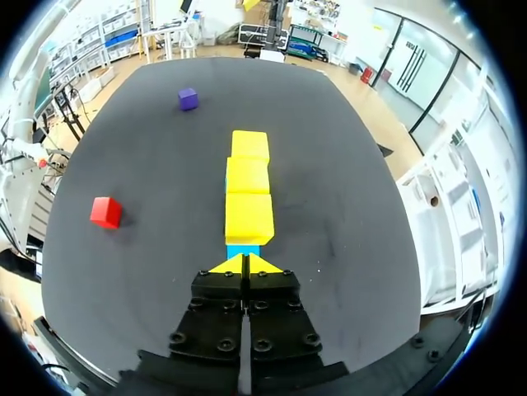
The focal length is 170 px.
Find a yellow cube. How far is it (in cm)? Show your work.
Location: (249, 224)
Endpoints: (249, 194), (249, 244)
Span in pixels = 244 − 194 = 50 px
Physical span ≈ 3.4 cm
Distance from the camera = focal length × physical span / span in pixels = 170 × 3.4 / 50 = 11.6 cm
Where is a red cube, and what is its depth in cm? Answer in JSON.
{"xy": [107, 209], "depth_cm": 14.9}
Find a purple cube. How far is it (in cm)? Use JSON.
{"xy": [187, 95], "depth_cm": 26.4}
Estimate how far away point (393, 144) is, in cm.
174.0
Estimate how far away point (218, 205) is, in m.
0.205
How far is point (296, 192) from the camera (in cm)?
22.9
